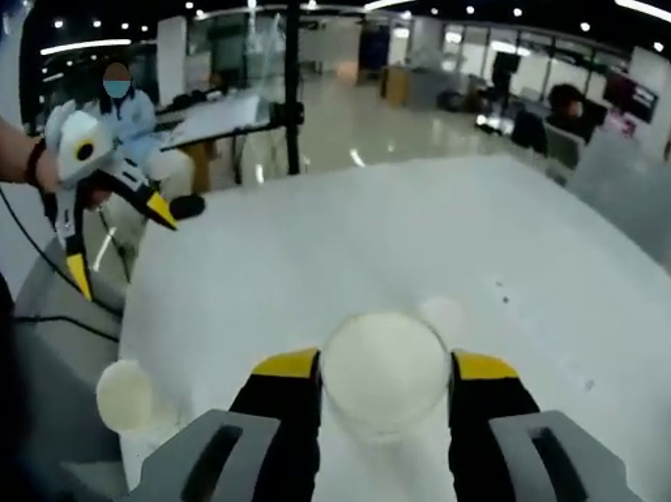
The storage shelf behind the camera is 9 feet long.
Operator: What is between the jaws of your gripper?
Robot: A round, whitish cup
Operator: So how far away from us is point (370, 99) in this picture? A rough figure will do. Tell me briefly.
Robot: Close to 180 inches.
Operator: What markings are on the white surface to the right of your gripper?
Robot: Small dark specks
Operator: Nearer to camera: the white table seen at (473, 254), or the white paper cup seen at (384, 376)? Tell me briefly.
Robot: The white paper cup is nearer.
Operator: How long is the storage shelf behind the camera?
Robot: 9 feet
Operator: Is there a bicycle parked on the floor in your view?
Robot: No
